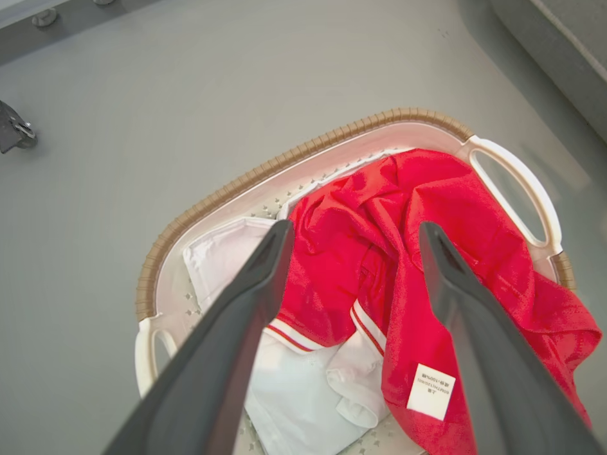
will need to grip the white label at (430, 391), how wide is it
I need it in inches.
1.0 inches.
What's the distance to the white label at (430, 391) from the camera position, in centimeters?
22.0 centimeters.
